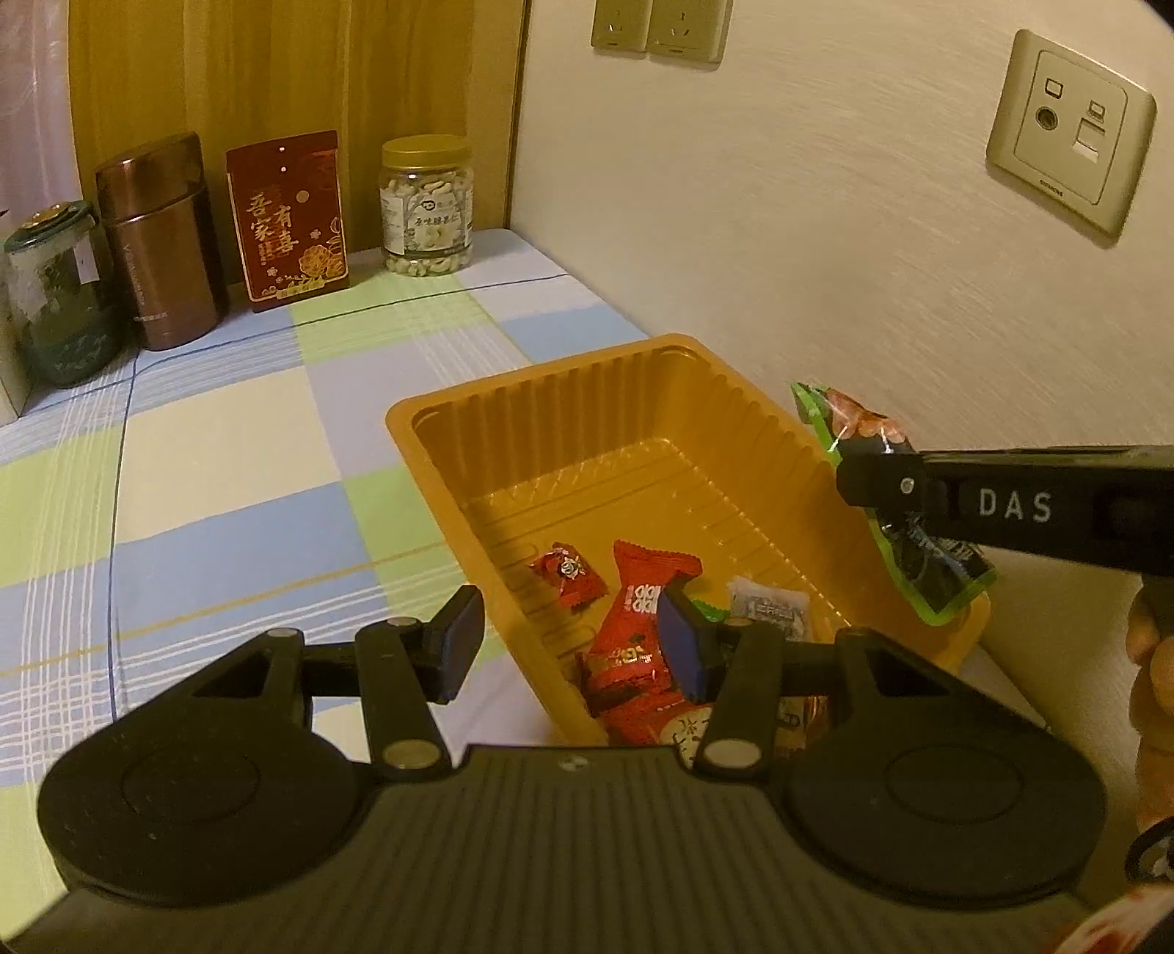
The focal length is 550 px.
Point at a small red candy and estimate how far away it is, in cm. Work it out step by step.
Position in the image: (571, 574)
Edge pixels: (547, 552), (592, 603)
Size in pixels = √((592 - 547)² + (603 - 552)²) = 68 px
Physical size ≈ 3.5 cm
Depth = focal length · physical size / size in pixels = 550 · 3.5 / 68 = 28.3 cm
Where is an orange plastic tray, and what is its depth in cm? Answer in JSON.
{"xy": [544, 373], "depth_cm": 31.3}
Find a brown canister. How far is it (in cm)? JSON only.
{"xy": [158, 243], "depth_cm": 35.4}
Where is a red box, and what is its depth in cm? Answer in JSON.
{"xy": [288, 213], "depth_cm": 41.8}
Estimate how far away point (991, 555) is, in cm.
25.5
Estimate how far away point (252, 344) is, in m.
0.425
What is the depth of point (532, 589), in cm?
28.0
